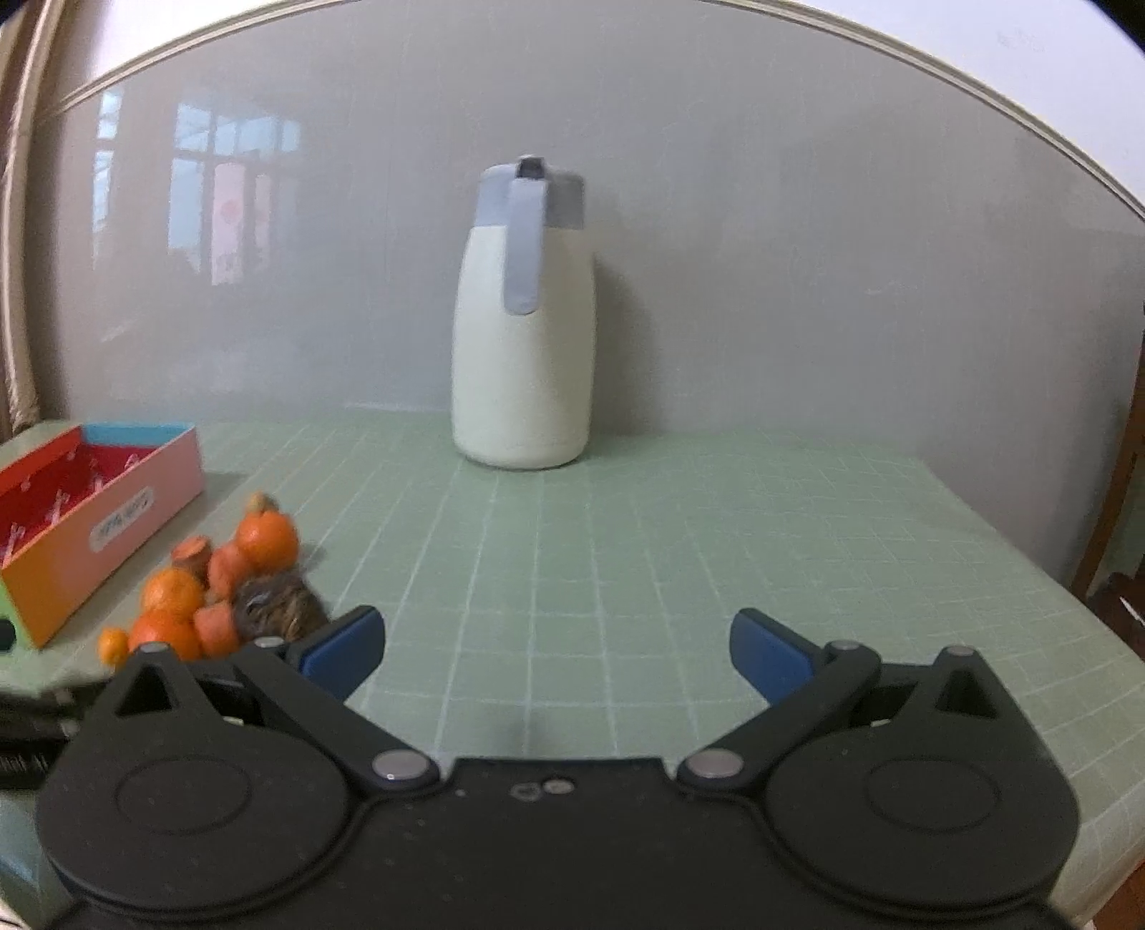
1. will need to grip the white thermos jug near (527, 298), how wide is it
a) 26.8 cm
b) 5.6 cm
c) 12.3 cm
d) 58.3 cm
c) 12.3 cm
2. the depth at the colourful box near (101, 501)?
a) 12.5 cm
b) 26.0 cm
b) 26.0 cm
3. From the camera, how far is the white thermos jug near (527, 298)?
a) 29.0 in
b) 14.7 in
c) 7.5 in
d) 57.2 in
b) 14.7 in
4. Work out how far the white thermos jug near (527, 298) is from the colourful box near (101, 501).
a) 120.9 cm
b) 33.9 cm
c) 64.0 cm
b) 33.9 cm
